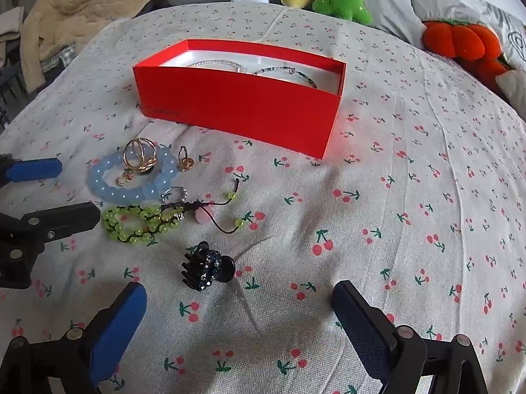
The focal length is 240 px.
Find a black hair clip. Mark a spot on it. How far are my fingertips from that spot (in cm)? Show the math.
Where the fingertips would meet: at (242, 282), depth ≈ 12.9 cm
Black hair clip: at (205, 265), depth ≈ 11.2 cm
Forward = object depth − fingertip depth = 11.2 − 12.9 = -1.7 cm
Right of the fingertips ≈ -1.8 cm
Down from the fingertips ≈ -1.4 cm
Total distance = √(forward² + right² + down²) = √((-1.7)² + (-1.8)² + (-1.4)²) = 2.8 cm
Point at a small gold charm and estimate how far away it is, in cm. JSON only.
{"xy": [186, 163], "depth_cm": 17.8}
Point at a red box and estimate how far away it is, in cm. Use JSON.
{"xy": [293, 116], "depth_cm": 15.5}
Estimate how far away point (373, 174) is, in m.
0.160
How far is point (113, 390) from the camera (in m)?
0.082
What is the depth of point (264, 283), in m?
0.118
